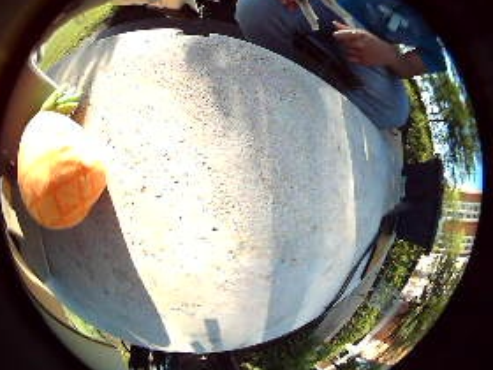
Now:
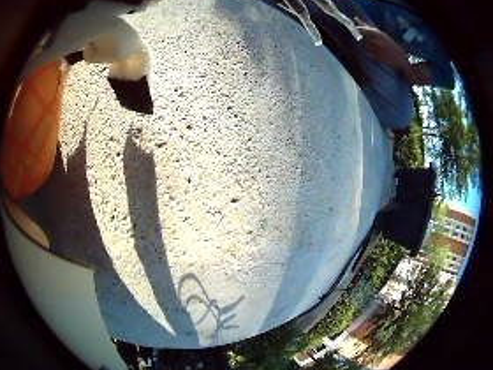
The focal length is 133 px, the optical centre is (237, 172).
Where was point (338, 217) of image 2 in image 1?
[326, 233]
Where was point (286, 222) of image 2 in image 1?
[263, 243]
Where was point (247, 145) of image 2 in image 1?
[220, 188]
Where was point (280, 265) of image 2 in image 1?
[265, 277]
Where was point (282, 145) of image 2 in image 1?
[252, 182]
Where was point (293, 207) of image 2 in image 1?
[268, 230]
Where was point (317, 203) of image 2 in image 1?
[296, 224]
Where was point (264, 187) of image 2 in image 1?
[239, 218]
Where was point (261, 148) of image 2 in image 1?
[232, 189]
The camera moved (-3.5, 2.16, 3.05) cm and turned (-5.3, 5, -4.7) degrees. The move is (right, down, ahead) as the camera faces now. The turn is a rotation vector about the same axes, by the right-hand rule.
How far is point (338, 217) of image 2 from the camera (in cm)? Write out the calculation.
Same point in image 1: (326, 233)
Lens distortion: too large to triangulate
Estimated depth: about 16.1 cm
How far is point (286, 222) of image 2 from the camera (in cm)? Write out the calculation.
Same point in image 1: (263, 243)
Lens distortion: too large to triangulate
Estimated depth: about 11.6 cm
